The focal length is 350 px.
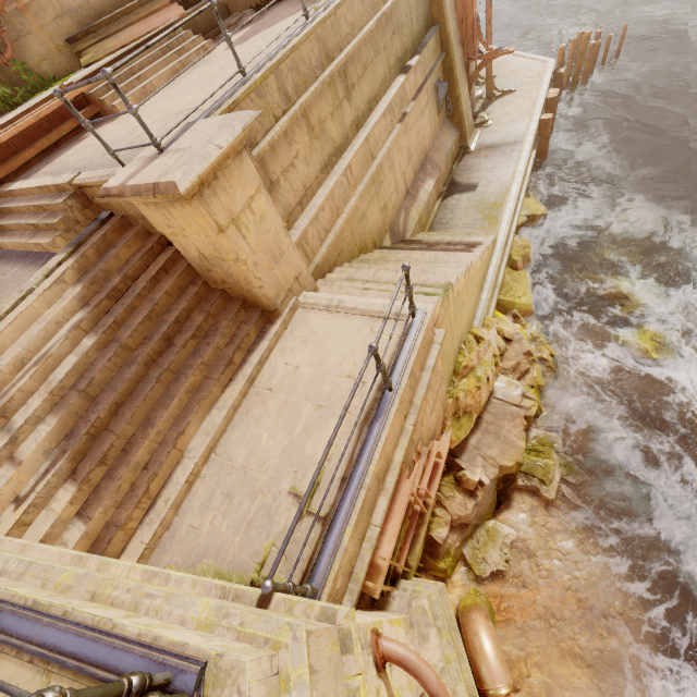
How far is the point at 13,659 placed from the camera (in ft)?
6.41

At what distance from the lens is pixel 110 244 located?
558cm

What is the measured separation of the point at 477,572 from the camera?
662 centimetres

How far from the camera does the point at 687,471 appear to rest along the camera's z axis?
7195mm

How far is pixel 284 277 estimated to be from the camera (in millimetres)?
5527

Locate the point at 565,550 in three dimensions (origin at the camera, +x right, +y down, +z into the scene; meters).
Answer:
(4.22, 3.93, 6.77)

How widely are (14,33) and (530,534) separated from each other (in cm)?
1590

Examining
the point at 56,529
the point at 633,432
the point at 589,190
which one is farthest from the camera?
the point at 589,190

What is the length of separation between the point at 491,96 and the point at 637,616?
57.7 ft

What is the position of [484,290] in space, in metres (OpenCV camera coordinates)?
(3.52, -1.51, 9.04)

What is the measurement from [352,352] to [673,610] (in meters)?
7.37

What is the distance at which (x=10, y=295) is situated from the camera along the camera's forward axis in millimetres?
5059

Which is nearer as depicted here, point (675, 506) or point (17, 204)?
point (17, 204)

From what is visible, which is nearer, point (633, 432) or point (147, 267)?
point (147, 267)

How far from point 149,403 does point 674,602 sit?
939 centimetres

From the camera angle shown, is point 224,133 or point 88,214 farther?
point 88,214

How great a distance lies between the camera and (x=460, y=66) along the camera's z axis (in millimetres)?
11516

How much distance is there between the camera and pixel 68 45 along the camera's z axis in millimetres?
8781

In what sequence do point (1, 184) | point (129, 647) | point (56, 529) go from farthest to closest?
1. point (1, 184)
2. point (56, 529)
3. point (129, 647)

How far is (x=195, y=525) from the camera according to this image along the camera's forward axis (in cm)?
416

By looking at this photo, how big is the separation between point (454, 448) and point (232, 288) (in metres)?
5.39

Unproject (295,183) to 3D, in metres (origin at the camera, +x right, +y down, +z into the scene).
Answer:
(-0.97, -3.02, 6.37)

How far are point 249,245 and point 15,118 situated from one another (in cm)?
643
